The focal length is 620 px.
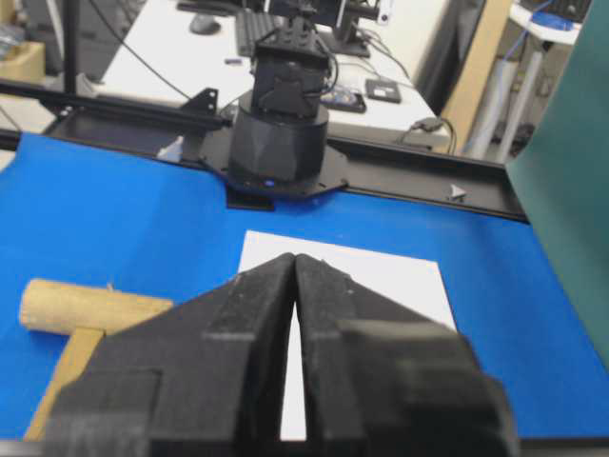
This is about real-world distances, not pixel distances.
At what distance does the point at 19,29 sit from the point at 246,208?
2358mm

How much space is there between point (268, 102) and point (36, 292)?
34.4 cm

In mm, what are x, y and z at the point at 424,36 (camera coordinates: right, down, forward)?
(338, -546, 1681)

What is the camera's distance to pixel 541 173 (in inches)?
31.39

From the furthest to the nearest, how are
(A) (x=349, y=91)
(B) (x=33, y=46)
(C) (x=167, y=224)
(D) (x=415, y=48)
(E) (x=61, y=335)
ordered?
(B) (x=33, y=46) → (D) (x=415, y=48) → (A) (x=349, y=91) → (C) (x=167, y=224) → (E) (x=61, y=335)

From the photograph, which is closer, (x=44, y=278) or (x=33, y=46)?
(x=44, y=278)

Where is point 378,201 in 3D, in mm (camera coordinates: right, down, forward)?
(102, -47, 811)

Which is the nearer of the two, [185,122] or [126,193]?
[126,193]

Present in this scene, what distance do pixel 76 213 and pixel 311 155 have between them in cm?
28.7

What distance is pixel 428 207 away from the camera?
0.822 m

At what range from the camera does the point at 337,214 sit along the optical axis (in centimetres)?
76.3

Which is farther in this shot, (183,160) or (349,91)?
(349,91)

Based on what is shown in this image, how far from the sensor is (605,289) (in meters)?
0.624

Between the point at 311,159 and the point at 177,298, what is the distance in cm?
28.4

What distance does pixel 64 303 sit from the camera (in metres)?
0.504

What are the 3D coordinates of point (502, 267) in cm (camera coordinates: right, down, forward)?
(23.7, 3.5, 72.4)

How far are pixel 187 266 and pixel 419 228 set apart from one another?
0.302m

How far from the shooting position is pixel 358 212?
30.58 inches

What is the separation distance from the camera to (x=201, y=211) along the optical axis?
28.23 inches

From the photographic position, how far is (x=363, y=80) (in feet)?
4.287

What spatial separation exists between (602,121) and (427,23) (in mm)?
1117

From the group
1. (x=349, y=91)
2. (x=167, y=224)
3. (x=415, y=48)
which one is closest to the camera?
(x=167, y=224)

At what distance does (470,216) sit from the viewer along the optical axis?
81.9 cm
